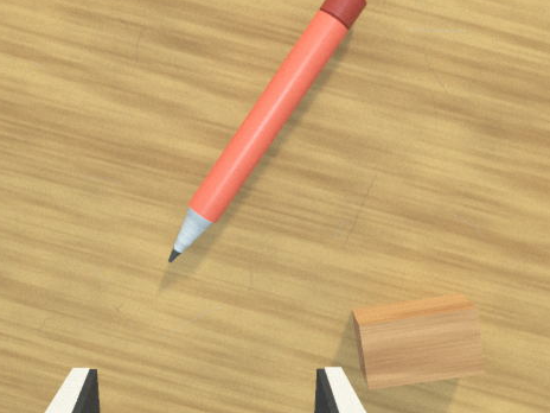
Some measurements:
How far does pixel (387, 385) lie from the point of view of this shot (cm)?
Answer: 21.4 centimeters from the camera.
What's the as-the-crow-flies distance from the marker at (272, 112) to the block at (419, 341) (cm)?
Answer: Best guess: 10.2 centimeters.
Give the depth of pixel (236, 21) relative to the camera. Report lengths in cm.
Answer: Depth: 20.4 centimeters.
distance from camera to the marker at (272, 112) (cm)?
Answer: Maybe 19.7 centimeters.
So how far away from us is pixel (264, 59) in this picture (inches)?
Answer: Pixel (264, 59) sits about 8.1 inches away.
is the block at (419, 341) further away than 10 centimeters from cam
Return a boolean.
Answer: True
